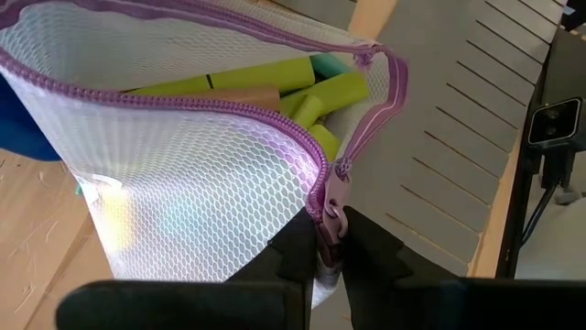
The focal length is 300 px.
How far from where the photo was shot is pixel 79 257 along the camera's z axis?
0.738 feet

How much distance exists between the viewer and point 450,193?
0.296m

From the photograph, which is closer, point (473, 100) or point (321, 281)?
point (321, 281)

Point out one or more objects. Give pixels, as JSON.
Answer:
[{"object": "blocks", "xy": [265, 83]}, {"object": "white mesh bag", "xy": [183, 174]}]

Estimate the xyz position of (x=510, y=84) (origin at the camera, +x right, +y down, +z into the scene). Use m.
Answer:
(0.248, -0.095, 0.339)

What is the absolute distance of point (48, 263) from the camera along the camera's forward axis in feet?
0.724

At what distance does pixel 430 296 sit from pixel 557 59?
0.464 m

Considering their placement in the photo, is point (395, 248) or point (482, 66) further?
point (482, 66)

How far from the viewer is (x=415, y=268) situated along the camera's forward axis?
0.062m

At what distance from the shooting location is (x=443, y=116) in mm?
311

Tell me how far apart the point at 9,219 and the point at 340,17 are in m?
0.338

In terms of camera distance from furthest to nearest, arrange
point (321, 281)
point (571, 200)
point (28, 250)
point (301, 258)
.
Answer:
point (571, 200) → point (28, 250) → point (321, 281) → point (301, 258)

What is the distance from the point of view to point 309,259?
0.072m

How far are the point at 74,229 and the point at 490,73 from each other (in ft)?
1.433

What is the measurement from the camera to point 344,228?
0.291ft

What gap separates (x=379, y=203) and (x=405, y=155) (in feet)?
0.187

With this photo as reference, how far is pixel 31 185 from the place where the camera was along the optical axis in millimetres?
227

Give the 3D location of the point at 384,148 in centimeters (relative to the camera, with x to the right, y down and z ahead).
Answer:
(8.7, -1.9, 29.1)
